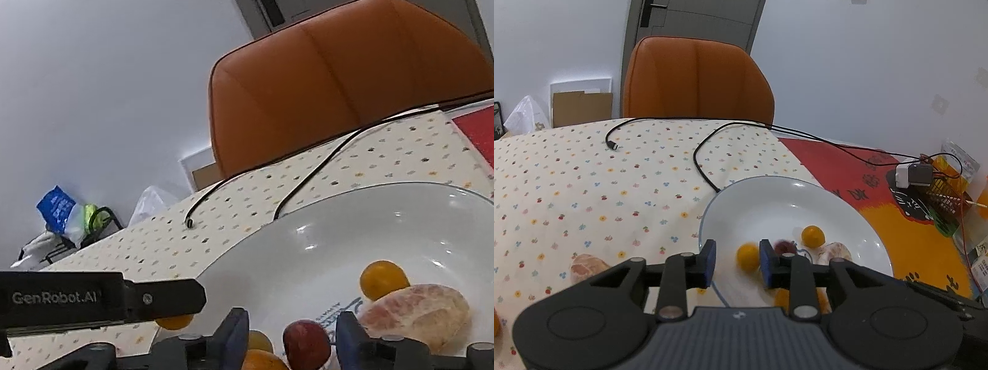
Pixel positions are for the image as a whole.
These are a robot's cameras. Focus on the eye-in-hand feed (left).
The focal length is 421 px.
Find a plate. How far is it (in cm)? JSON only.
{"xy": [391, 230], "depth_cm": 25.0}
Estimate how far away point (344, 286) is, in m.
0.247
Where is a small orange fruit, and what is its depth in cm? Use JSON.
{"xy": [384, 278], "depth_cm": 21.1}
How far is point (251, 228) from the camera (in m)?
0.385
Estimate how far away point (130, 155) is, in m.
1.764
